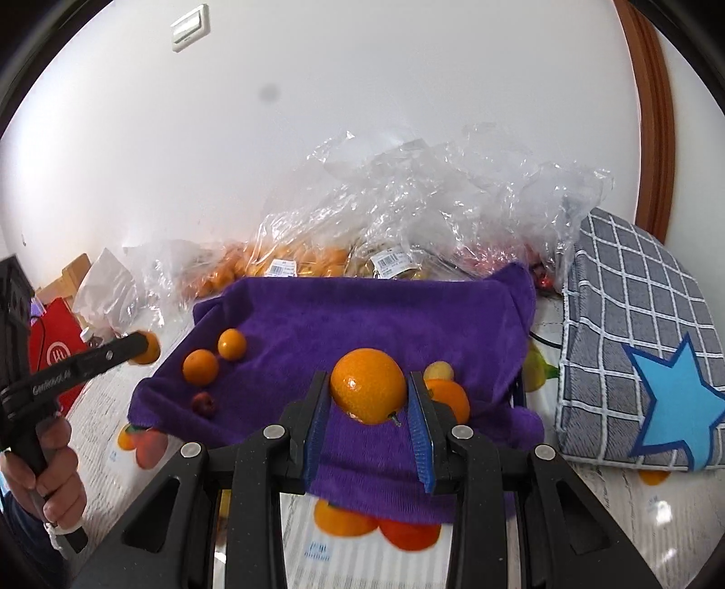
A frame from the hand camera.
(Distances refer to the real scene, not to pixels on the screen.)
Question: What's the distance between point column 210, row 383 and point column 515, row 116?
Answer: 528 mm.

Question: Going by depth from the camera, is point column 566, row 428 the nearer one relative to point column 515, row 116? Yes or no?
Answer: Yes.

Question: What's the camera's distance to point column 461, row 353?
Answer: 237 mm.

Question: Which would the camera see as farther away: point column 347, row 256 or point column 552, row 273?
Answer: Point column 347, row 256.

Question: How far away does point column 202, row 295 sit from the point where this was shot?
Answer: 384 mm.

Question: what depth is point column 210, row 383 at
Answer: 247 mm.

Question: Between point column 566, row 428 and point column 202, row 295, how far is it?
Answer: 475 mm.

